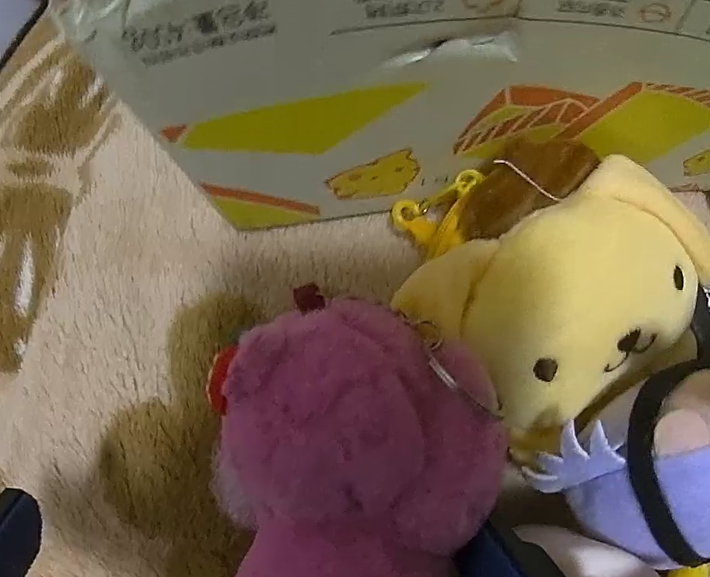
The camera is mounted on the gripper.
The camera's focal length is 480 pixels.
farther from camera: the point at x=102, y=535 than the point at x=44, y=318?

No.

At what distance from the camera does the point at x=334, y=14 appear? In cm, please.

6.9 cm.

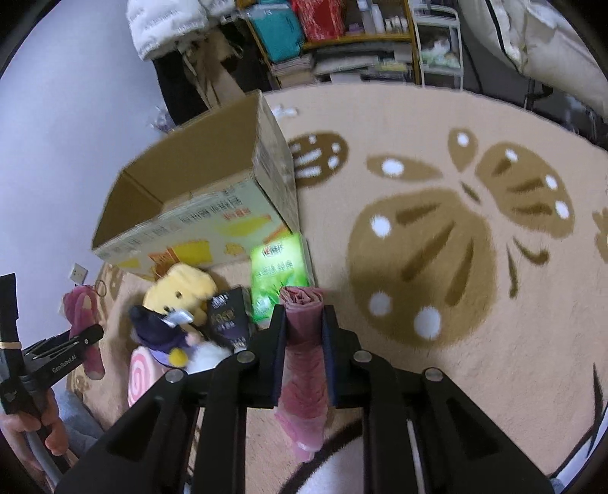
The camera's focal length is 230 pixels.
farther from camera: the point at x=251, y=103 than the point at x=323, y=403?

Yes.

At what distance from the camera does the point at x=355, y=100 appear? In cm, please.

35.2 cm.

